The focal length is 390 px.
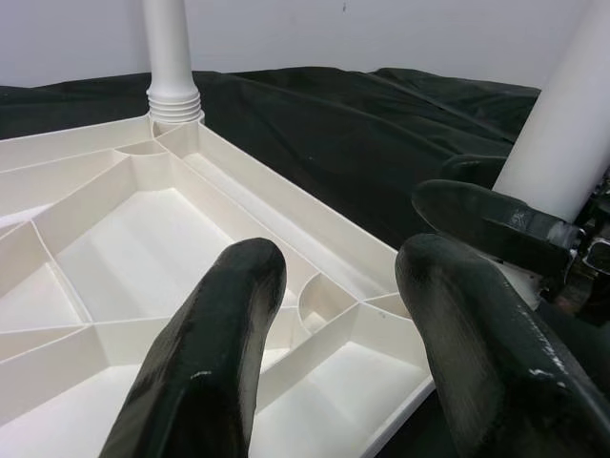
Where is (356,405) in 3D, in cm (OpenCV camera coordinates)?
(2.5, 8.8, 19.3)

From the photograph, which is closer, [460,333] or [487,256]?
[460,333]

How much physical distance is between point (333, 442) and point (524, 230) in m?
0.123

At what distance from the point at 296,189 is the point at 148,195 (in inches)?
4.99

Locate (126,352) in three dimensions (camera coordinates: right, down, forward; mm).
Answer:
(-93, 64, 200)

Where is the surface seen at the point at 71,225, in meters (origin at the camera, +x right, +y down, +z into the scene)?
(-0.163, -0.001, 0.269)

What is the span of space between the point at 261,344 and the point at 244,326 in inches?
0.69

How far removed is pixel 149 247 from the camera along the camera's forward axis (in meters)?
0.277

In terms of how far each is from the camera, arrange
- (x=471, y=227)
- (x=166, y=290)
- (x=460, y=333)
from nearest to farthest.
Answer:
(x=460, y=333), (x=471, y=227), (x=166, y=290)

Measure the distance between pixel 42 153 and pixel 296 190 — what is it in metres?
0.201

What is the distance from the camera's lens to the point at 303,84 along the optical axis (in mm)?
602

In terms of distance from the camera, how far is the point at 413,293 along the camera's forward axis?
89 mm

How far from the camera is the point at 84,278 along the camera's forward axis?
0.803 ft

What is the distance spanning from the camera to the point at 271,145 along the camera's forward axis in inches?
18.35

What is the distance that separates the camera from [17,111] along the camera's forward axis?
0.428 m

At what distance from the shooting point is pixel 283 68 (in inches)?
22.29

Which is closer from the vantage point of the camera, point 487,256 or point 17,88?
point 487,256

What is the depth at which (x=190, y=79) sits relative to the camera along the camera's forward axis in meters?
0.322

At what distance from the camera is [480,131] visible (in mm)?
576

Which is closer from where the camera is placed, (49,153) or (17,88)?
(49,153)

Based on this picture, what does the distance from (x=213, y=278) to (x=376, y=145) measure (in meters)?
0.439

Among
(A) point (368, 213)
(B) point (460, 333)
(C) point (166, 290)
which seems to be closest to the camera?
(B) point (460, 333)

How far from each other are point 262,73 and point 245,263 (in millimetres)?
535
